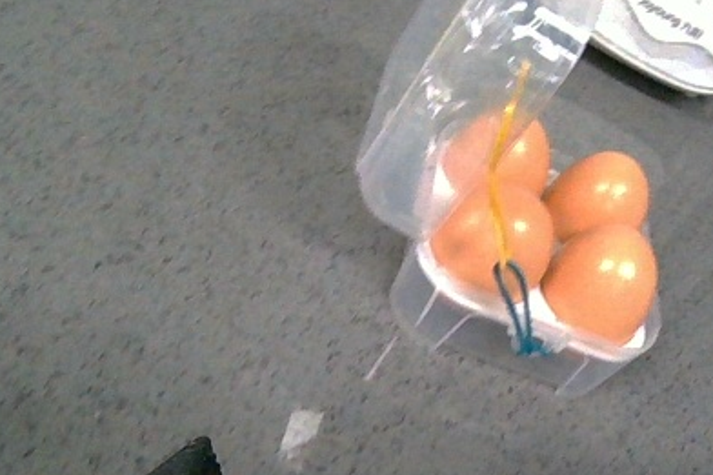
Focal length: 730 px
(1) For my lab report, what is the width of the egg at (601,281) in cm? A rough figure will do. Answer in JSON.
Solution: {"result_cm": 4}
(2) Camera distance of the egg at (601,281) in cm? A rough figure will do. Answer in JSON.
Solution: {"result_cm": 25}
